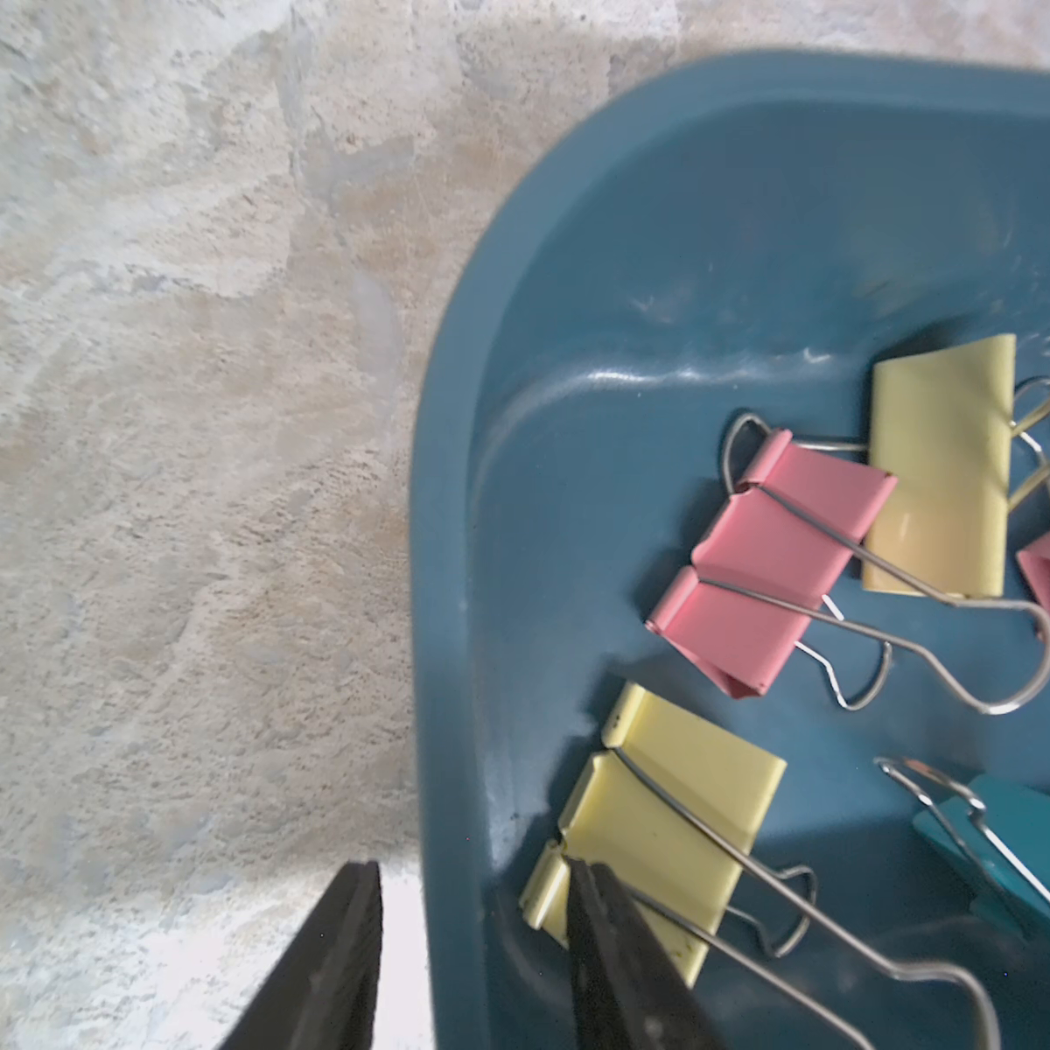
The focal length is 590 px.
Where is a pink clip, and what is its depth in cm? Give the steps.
Pixel: (760, 552)
Opposite edges: (699, 666), (836, 458)
Size in pixels = √((836 − 699)² + (666 − 458)²) = 249 px
Real size ≈ 5.0 cm
Distance from the camera = focal length × real size / size in pixels = 590 × 5.0 / 249 = 11.8 cm
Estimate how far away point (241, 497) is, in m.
0.112
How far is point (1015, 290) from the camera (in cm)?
13.1
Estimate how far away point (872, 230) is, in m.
0.108
